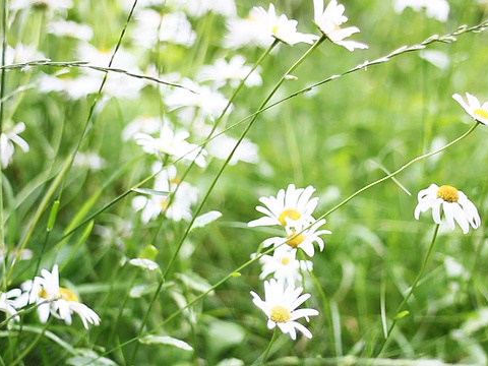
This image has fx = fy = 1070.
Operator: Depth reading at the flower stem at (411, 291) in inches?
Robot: The camera is 25.3 in from the flower stem at (411, 291).
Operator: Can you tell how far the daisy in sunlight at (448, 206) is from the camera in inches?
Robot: 25.4 in or so.
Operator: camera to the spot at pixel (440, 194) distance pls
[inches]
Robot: Approximately 25.6 in.
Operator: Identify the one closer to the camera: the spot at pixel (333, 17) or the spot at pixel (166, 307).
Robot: The spot at pixel (333, 17).
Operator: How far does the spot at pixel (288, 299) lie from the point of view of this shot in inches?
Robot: Roughly 25.2 in from the viewpoint.
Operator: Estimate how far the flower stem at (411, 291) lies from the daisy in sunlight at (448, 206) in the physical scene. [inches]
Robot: Best guess: 2.2 in.
